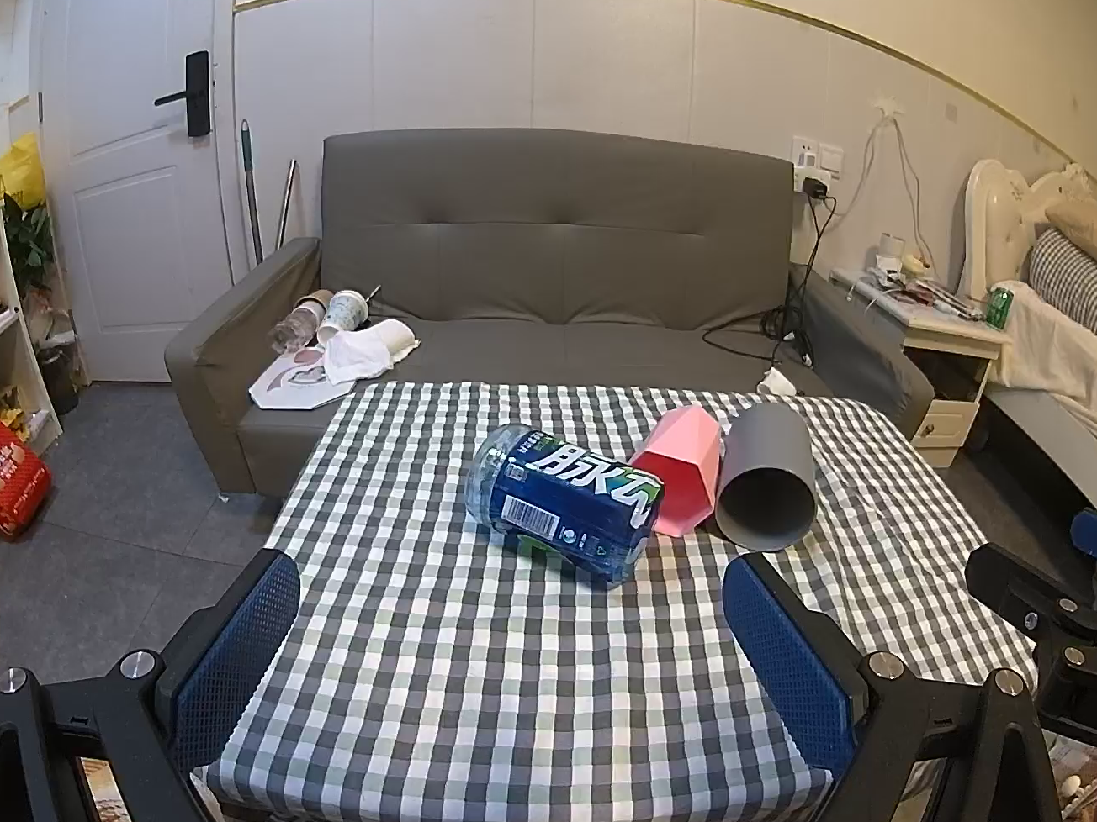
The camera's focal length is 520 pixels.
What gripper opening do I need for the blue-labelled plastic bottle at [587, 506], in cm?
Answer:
6.2 centimeters.
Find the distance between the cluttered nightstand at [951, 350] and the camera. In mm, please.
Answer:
959 millimeters.
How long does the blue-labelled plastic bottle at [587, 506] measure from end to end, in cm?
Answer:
11.3 centimeters.
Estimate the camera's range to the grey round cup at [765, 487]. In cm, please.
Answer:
35.5 centimeters.
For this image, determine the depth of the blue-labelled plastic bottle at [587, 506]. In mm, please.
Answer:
280 millimeters.
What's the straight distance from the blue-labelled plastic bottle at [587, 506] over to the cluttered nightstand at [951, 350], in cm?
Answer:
129.6 centimeters.
